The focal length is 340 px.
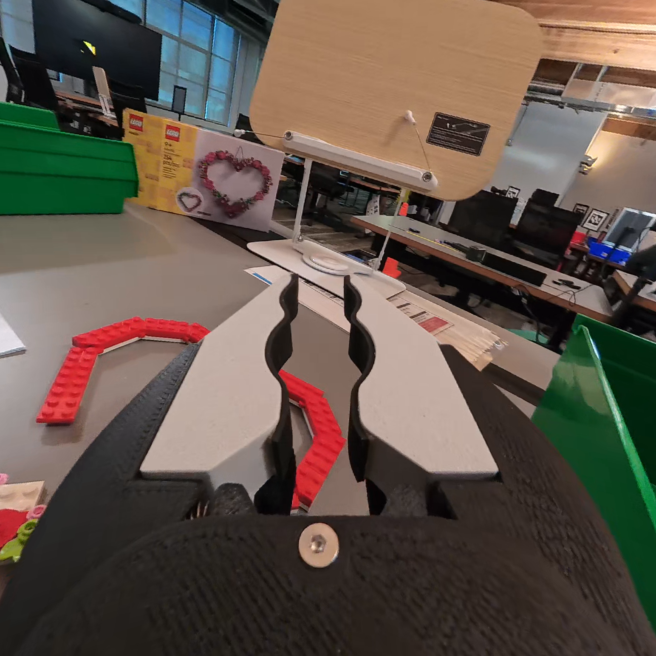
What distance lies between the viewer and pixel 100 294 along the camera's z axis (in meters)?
0.302

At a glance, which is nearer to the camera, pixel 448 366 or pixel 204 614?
pixel 204 614

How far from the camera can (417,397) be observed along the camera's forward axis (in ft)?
0.263

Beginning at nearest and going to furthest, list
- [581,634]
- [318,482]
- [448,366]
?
[581,634], [448,366], [318,482]

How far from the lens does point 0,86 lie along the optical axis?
437.2cm

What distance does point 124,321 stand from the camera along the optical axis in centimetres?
25.6

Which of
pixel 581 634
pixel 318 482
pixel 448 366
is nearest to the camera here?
pixel 581 634

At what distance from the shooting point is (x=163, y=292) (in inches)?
13.17

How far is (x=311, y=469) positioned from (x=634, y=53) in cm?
715.9

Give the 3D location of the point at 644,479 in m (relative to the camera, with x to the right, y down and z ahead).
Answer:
(0.100, 0.048, 0.113)

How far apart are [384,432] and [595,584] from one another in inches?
1.45

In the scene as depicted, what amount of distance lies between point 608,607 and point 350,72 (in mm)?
540

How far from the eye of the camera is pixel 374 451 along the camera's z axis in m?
0.072

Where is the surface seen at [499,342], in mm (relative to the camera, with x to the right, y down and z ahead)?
(228, 18, 461)

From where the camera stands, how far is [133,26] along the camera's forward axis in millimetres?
4500

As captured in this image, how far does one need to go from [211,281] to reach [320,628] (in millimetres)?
374

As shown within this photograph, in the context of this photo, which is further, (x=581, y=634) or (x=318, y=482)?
(x=318, y=482)

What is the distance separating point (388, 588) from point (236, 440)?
37mm

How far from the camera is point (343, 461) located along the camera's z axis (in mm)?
218

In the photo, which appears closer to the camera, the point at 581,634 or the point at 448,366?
the point at 581,634

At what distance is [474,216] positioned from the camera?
8.348 ft

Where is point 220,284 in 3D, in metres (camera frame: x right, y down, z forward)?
(-0.122, -0.050, 0.383)

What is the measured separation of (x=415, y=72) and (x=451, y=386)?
49.0 cm
